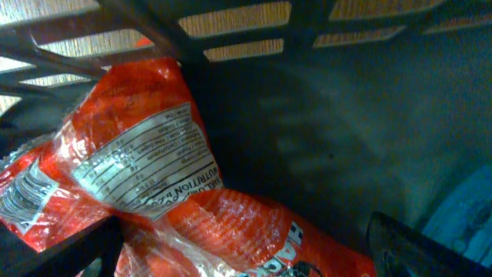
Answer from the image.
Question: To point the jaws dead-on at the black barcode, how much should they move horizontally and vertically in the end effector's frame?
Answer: left 7.7 centimetres / up 1.5 centimetres

